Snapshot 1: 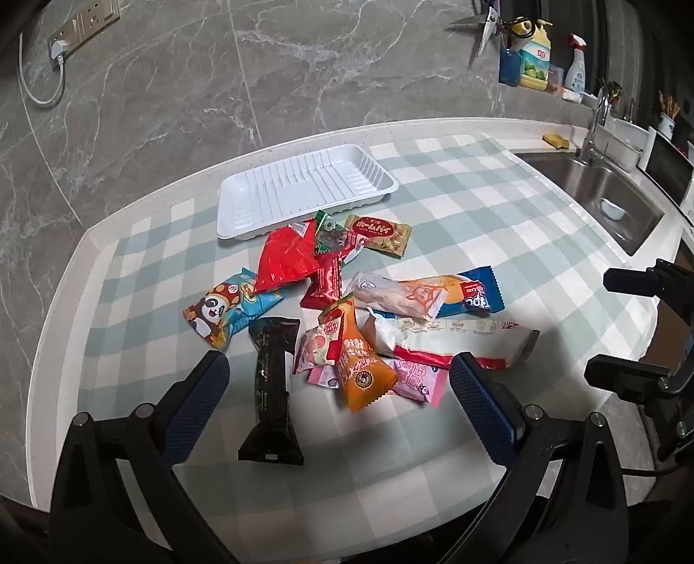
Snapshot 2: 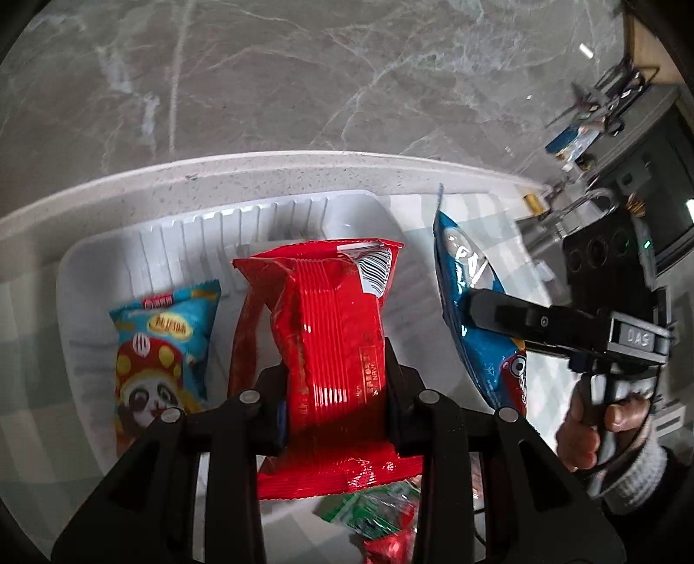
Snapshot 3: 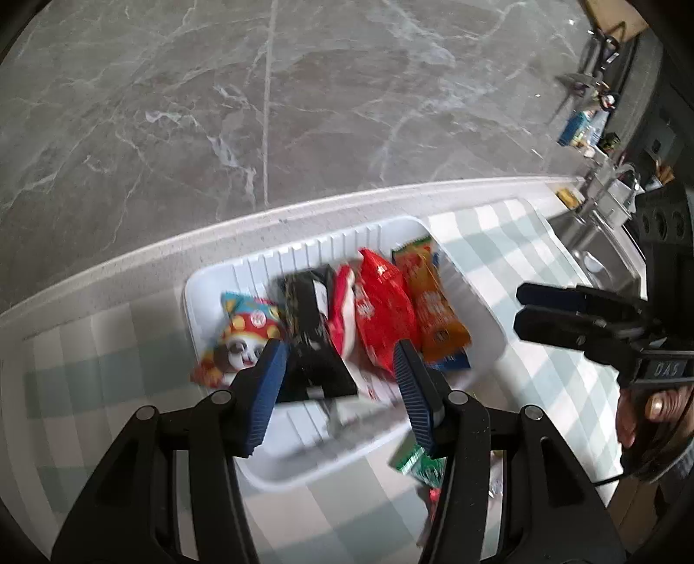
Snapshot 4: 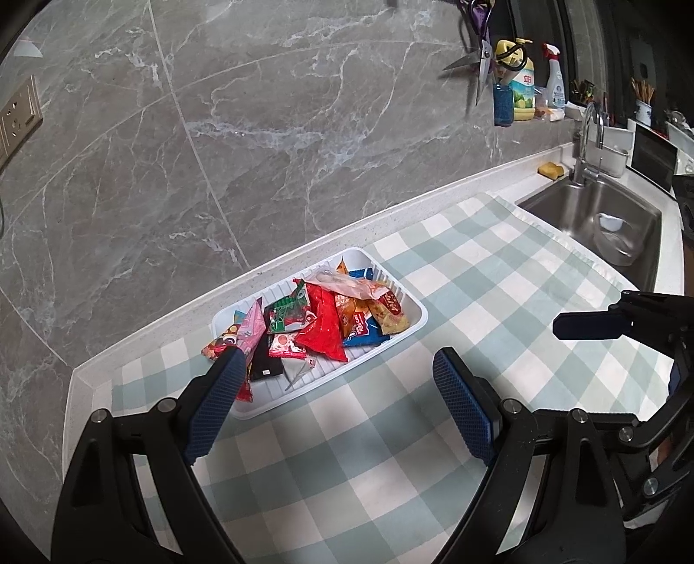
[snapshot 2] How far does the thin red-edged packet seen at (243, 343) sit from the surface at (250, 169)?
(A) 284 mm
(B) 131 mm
B
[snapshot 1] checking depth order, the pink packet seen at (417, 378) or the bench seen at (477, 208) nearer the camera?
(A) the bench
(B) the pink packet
B
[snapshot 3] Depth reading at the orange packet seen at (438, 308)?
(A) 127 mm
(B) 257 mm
B
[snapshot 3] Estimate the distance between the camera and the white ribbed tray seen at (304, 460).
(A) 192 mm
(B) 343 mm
A
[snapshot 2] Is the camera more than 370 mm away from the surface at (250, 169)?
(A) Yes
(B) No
B
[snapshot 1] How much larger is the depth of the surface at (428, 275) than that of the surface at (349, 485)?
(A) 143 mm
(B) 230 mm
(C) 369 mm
A
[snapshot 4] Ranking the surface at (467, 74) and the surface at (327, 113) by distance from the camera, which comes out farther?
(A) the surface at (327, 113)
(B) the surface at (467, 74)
B
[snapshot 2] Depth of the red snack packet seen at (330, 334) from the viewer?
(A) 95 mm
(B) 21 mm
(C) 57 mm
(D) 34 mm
A
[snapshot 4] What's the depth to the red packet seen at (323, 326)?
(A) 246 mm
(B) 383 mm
B
